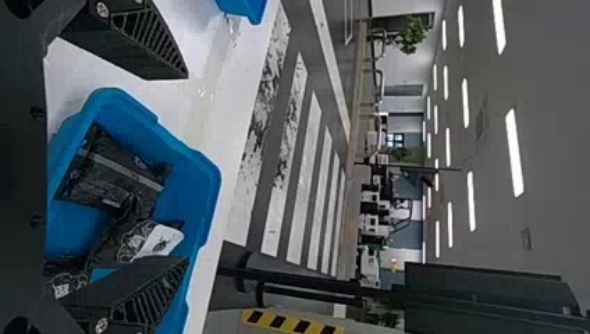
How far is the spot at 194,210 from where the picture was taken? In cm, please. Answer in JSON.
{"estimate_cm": 45.9}

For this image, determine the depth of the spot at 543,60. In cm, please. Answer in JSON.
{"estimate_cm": 355.9}

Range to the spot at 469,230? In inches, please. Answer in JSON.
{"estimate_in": 248.0}

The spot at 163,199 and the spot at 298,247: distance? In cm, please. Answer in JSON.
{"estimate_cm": 337.9}

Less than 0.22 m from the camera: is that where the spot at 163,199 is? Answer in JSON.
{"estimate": false}

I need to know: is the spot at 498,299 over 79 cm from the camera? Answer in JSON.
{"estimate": true}

